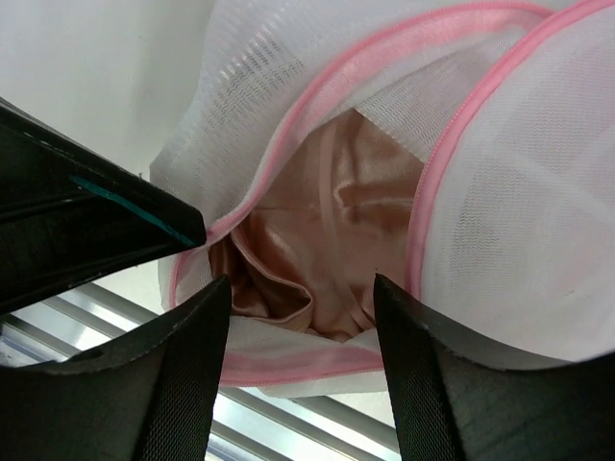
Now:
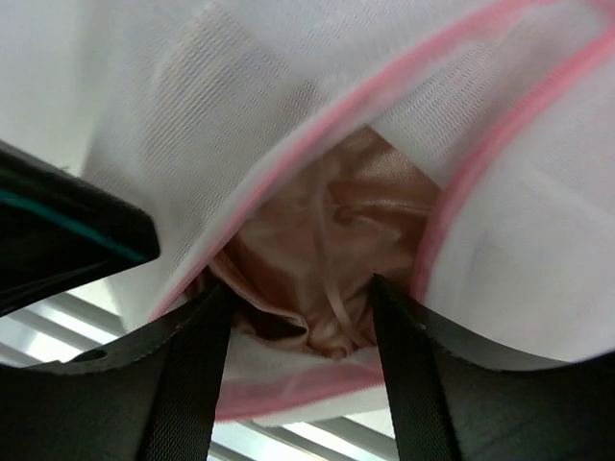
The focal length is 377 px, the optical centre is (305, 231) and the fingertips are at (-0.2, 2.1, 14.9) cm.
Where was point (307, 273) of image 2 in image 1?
[318, 264]
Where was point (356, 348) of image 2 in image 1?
[360, 330]
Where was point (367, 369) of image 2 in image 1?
[370, 351]
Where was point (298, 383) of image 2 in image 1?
[302, 361]
